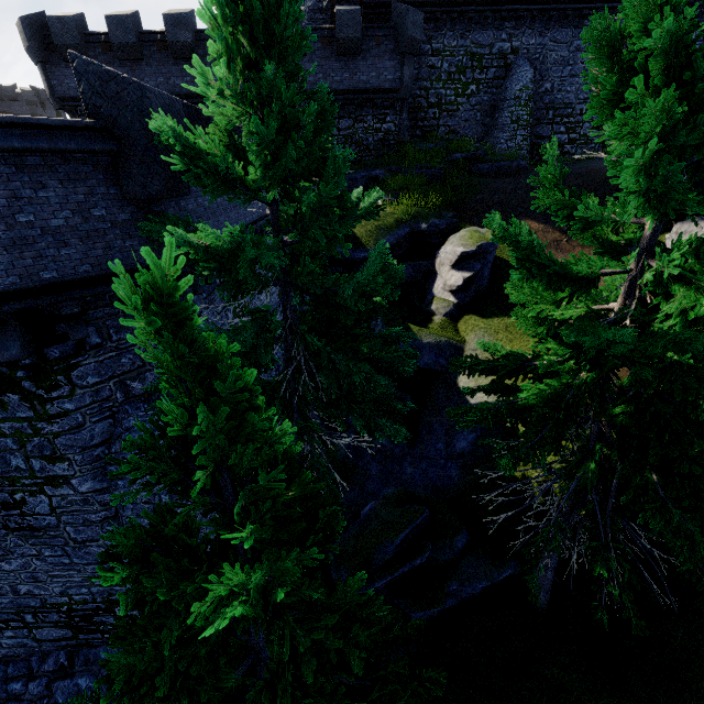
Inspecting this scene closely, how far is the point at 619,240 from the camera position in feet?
19.7

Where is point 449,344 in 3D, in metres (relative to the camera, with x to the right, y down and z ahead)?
(3.49, -0.26, 12.62)

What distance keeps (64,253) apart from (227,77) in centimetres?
434

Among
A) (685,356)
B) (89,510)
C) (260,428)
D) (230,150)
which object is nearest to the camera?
(260,428)

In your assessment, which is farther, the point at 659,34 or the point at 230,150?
the point at 230,150

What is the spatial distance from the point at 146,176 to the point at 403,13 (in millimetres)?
19868

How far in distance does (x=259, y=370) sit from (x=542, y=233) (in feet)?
49.8

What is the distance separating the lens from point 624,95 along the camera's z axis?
402 centimetres

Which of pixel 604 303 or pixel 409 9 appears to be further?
pixel 409 9

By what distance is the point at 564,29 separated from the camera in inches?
856

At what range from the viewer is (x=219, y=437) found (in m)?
3.09

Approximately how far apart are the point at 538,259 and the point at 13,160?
8.36 meters

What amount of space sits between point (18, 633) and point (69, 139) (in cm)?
1504

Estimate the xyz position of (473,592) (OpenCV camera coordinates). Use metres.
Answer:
(2.82, 5.59, 8.18)

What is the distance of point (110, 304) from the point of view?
764 cm

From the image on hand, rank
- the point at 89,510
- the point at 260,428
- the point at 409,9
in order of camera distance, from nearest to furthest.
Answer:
1. the point at 260,428
2. the point at 89,510
3. the point at 409,9

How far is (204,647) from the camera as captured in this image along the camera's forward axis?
140 inches

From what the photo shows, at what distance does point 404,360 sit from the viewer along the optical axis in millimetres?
7520

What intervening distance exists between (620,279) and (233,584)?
811 centimetres

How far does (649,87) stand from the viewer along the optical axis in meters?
3.81

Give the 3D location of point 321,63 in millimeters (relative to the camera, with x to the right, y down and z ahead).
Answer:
(-1695, -16176, 19719)

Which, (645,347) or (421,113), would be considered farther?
(421,113)

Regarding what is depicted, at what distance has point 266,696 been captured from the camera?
3801 mm
